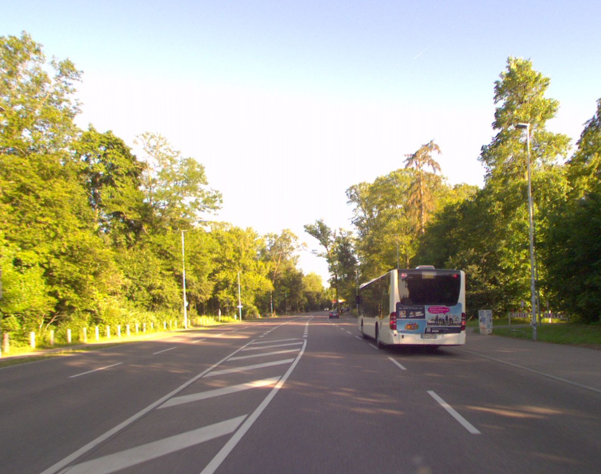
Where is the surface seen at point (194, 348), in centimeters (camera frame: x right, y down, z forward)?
(-437, 459, 1794)

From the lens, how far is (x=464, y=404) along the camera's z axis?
21.6 ft

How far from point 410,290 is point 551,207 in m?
17.7

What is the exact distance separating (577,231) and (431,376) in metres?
17.1

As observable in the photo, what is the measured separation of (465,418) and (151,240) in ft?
157

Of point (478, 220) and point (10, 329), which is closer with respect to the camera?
point (10, 329)

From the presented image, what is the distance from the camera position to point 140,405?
22.6 ft

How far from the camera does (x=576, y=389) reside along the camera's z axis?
752 cm

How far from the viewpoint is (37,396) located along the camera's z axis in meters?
7.72

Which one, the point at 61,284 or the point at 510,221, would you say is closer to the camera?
the point at 61,284

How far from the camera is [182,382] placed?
928cm

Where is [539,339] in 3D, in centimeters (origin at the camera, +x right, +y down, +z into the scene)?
(1109, 469, 1945)

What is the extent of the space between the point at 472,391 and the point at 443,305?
605 cm

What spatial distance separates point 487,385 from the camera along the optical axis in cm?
822

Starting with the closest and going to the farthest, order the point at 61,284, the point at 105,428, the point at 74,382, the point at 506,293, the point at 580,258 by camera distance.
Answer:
the point at 105,428, the point at 74,382, the point at 580,258, the point at 61,284, the point at 506,293

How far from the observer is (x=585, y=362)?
447 inches

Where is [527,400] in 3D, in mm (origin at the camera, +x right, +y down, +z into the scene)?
(3727, 2633, 6721)

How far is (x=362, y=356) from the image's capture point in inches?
542

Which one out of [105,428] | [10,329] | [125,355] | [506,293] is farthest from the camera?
[506,293]

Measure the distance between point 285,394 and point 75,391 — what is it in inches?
159

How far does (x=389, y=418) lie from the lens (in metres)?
5.81

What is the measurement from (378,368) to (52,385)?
24.3ft

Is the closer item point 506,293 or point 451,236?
point 506,293
